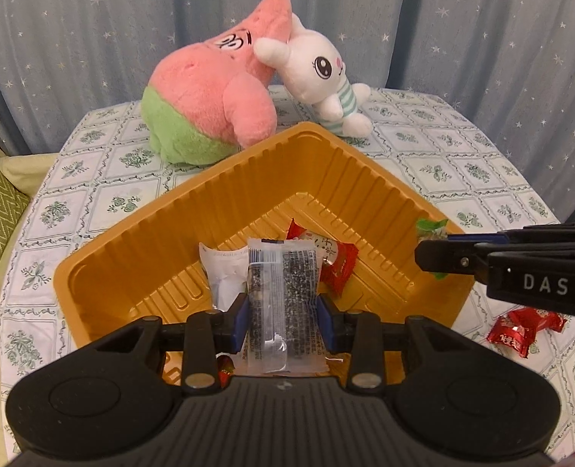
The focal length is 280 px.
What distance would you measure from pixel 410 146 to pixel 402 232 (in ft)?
0.708

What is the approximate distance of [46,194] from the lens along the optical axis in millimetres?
279

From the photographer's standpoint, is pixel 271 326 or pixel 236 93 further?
pixel 236 93

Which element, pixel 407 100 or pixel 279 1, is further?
pixel 407 100

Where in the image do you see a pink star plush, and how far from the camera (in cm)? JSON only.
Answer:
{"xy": [215, 96], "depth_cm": 25.1}

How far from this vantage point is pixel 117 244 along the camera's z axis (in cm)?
17.9

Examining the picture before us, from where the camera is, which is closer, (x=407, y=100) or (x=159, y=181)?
(x=159, y=181)

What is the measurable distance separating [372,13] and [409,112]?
0.215 metres

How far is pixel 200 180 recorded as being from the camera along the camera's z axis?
21.2 centimetres

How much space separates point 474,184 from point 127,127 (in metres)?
0.544

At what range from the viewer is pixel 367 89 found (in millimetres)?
384

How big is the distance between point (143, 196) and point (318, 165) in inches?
7.65

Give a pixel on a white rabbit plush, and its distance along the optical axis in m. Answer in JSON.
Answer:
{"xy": [322, 81], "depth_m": 0.299}

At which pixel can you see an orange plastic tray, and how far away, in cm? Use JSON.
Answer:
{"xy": [253, 203], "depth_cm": 26.0}

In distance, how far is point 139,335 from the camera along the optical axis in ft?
0.268

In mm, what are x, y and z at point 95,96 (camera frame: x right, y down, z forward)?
(-525, -376, 581)

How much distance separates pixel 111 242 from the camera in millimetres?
174

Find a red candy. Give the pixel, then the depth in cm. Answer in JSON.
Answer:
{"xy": [335, 262], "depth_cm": 22.2}

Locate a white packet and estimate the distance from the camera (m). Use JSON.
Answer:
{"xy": [225, 271], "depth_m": 0.211}

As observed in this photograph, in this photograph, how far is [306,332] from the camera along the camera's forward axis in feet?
0.472

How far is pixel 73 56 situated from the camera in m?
0.478

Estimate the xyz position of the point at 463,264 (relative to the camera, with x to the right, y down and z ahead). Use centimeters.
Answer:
(9.5, 1.7, 13.2)
